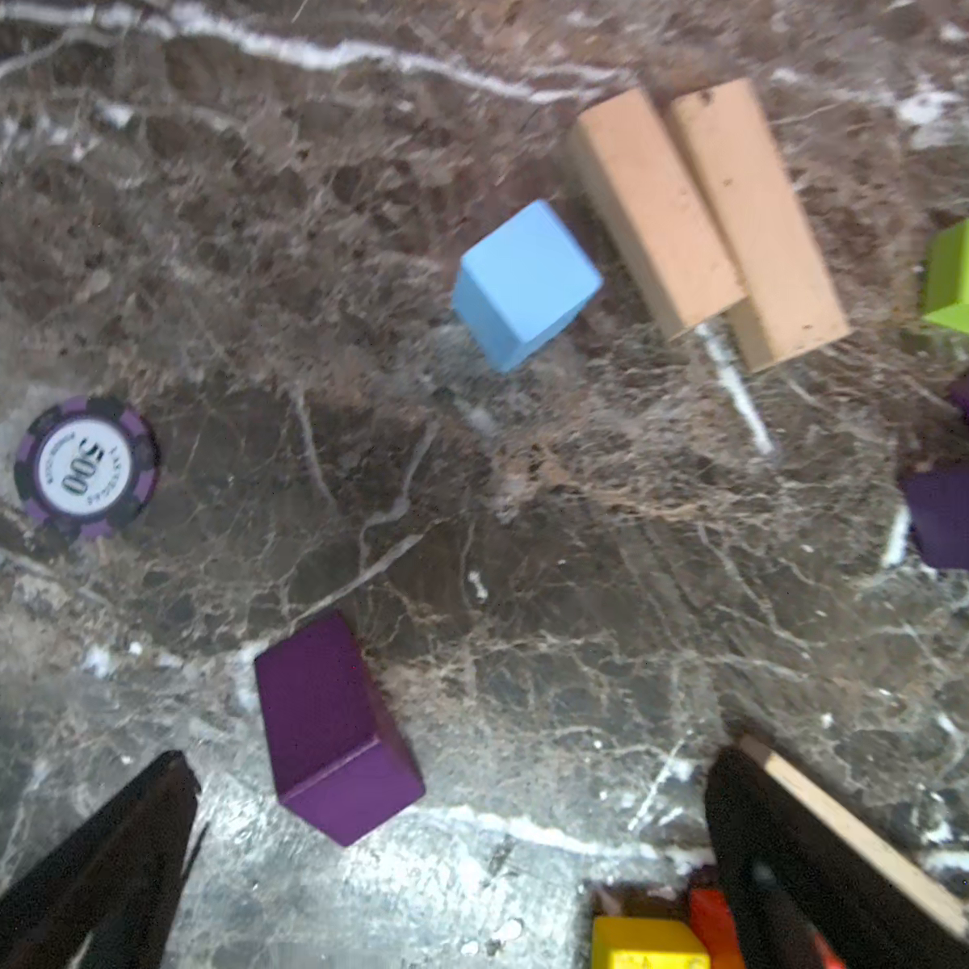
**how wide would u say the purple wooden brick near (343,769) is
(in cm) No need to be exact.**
About 3 cm

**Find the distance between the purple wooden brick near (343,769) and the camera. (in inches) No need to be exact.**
About 5 in

